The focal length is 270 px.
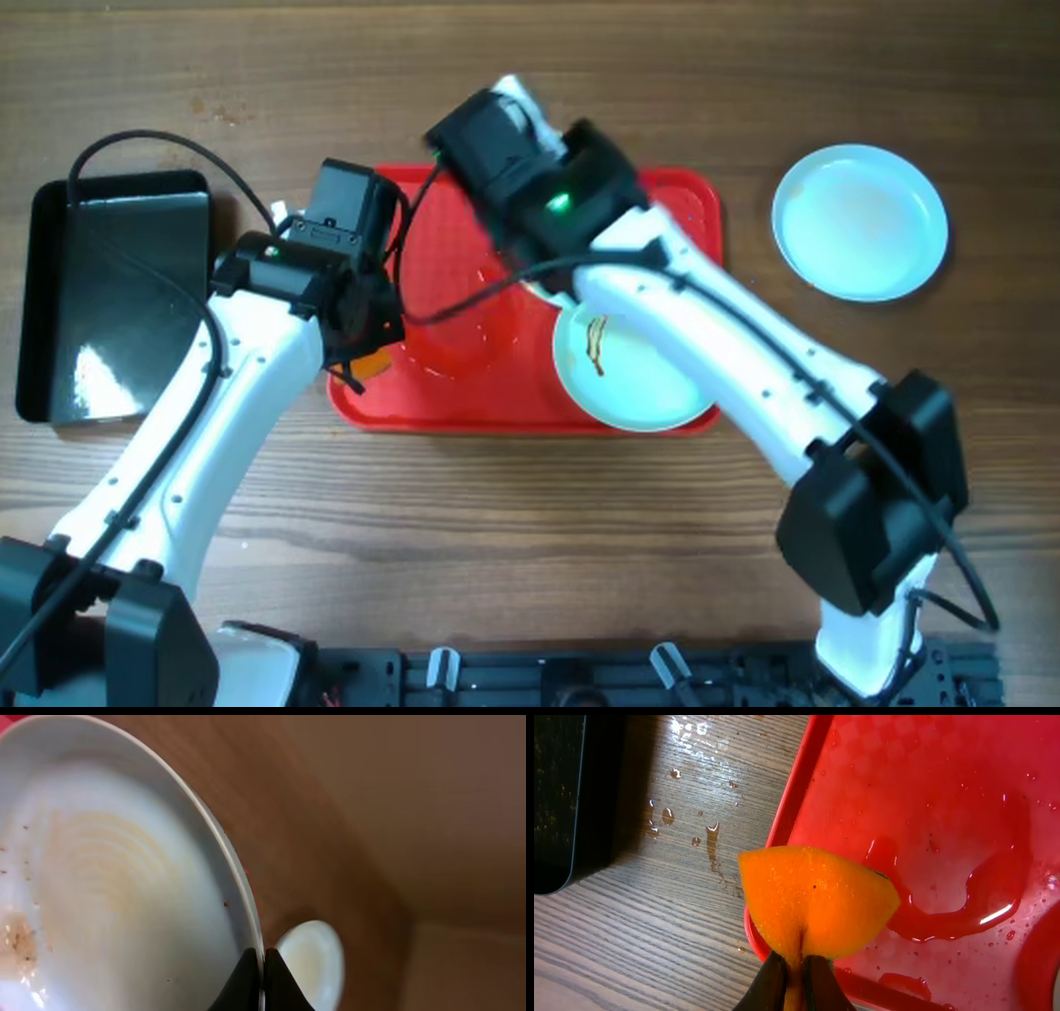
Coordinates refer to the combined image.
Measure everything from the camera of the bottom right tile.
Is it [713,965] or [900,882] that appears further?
[713,965]

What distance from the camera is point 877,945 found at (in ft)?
0.692

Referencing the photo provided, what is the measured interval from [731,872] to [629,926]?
0.102m

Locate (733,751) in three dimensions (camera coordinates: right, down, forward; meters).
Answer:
(-0.048, -0.083, 0.197)

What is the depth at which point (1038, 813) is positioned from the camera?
189 millimetres

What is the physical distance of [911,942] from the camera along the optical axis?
0.685 ft

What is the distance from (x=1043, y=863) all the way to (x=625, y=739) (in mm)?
324

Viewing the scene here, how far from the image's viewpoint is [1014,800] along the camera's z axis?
0.188 meters

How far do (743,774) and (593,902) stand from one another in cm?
16.6

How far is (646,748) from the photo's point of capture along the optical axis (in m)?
0.200

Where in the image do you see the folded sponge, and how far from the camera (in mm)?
[813, 900], 90 mm

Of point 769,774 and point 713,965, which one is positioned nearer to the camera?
point 769,774

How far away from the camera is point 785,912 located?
89 millimetres

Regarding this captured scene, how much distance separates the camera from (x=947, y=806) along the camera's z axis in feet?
0.629

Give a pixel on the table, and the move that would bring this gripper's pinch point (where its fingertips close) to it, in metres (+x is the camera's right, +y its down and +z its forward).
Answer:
(690, 822), offset (-0.082, -0.066, 0.111)

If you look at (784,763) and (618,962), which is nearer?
(784,763)

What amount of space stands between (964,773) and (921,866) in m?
0.072

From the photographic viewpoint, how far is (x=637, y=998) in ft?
0.769

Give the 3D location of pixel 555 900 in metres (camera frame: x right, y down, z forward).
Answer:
(-0.205, 0.031, 0.224)
